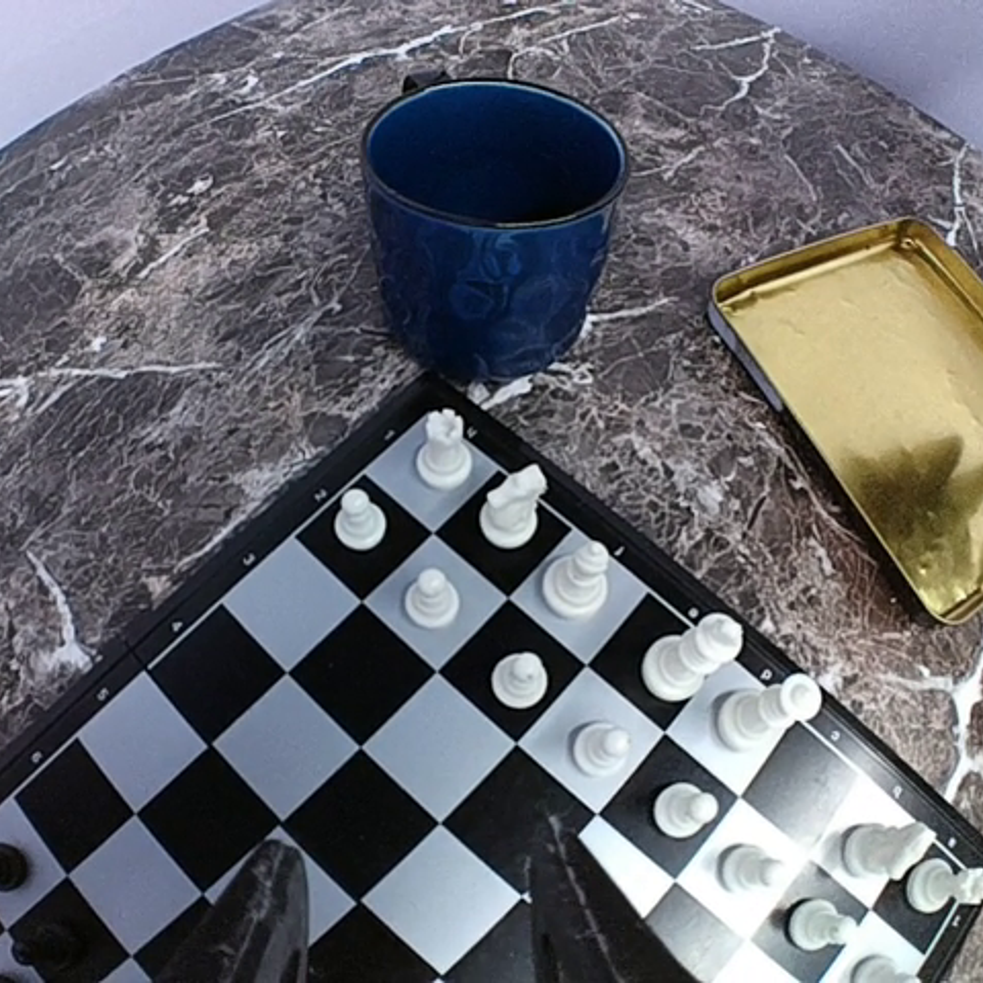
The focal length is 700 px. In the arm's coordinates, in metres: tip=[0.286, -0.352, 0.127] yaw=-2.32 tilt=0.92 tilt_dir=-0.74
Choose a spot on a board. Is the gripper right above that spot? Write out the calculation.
Board: pixel (277, 705)
Spot straight below the gripper: (422, 856)
Offset right in the image ≈ -0.042 m
Offset up in the image ≈ 0.045 m
Image right, in the arm's axes = (cos(yaw), sin(yaw)) = (cos(-2.32), sin(-2.32)) = (-0.681, -0.732)
Image up, in the arm's axes = (-sin(yaw), cos(yaw)) = (0.732, -0.681)
Move = offset right * image right + offset up * image up = -0.042 * (-0.681, -0.732) + 0.045 * (0.732, -0.681) = (0.062, 0.000) m
Goal = tip + move = (0.286, -0.352) + (0.062, 0.000) = (0.348, -0.352) m
Distance to move = sqrt(0.062^2 + 0.000^2) = 0.062 m
Lined up (within 0.02 m)? 0.062 >= 0.02, so no
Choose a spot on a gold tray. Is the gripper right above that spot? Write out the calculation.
Gold tray: pixel (867, 332)
Spot straight below the gripper: (422, 856)
Offset right in the image ≈ 0.214 m
Offset up in the image ≈ 0.197 m
Image right, in the arm's axes = (cos(yaw), sin(yaw)) = (cos(-2.32), sin(-2.32)) = (-0.681, -0.732)
Image up, in the arm's axes = (-sin(yaw), cos(yaw)) = (0.732, -0.681)
Move = offset right * image right + offset up * image up = 0.214 * (-0.681, -0.732) + 0.197 * (0.732, -0.681) = (-0.002, -0.291) m
Goal = tip + move = (0.286, -0.352) + (-0.002, -0.291) = (0.284, -0.643) m
Distance to move = sqrt((-0.002)^2 + (-0.291)^2) = 0.291 m
Lined up (within 0.02 m)? 0.291 >= 0.02, so no
